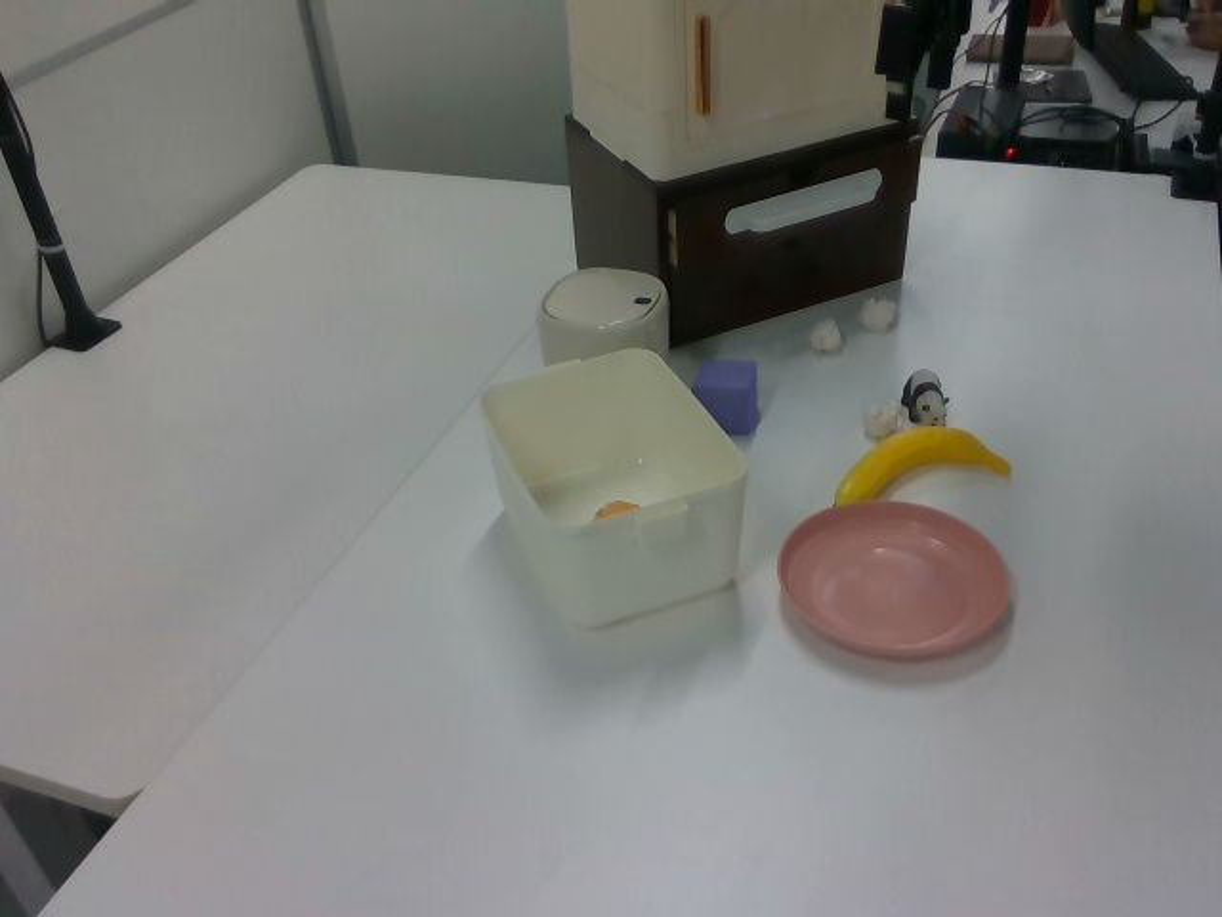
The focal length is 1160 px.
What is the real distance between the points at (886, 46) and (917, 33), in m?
0.04
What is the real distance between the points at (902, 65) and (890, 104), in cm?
4.7
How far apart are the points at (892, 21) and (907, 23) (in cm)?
1.4
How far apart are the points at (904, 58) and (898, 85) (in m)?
0.03
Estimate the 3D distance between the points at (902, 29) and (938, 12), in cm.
5.1
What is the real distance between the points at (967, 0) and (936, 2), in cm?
7.3
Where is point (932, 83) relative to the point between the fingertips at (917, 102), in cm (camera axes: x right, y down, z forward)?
2.2, -2.7, 2.7
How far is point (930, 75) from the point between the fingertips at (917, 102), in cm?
4.5
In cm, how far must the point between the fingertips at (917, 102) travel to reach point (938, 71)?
4.6
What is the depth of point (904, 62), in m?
0.99
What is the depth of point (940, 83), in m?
1.10
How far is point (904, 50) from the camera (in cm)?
98.4
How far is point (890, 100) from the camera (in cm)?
103.1
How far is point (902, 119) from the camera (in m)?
1.04
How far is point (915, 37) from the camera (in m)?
1.02
